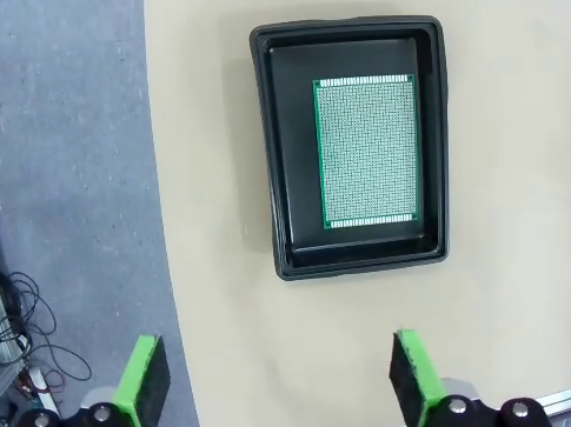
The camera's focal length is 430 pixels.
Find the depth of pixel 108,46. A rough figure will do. 43in
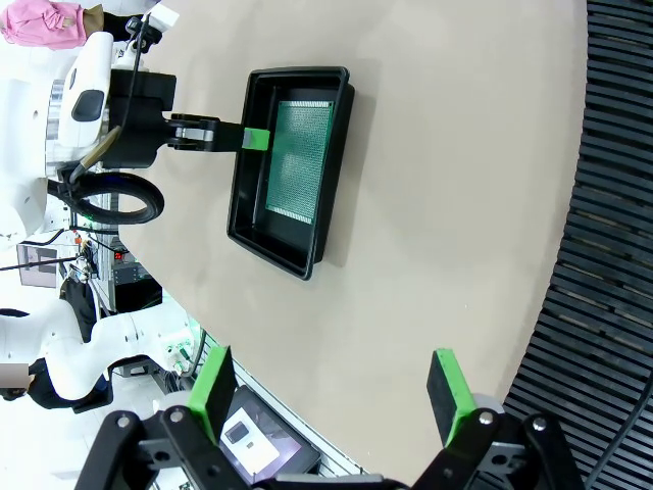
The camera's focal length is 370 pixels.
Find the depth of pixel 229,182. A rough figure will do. 18in
